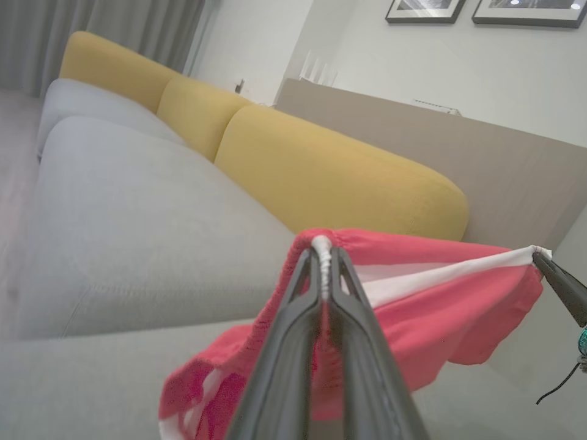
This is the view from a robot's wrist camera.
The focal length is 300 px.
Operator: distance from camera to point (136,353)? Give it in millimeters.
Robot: Roughly 271 mm.
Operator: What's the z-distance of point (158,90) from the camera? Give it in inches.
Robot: Looks like 90.9 in.
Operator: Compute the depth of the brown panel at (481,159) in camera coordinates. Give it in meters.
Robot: Looks like 0.863 m.
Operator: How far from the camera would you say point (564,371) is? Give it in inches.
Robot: Depth: 31.0 in.
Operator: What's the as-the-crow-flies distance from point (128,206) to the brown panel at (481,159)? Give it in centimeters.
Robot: About 93.4 cm apart.
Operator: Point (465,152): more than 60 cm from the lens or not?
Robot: Yes
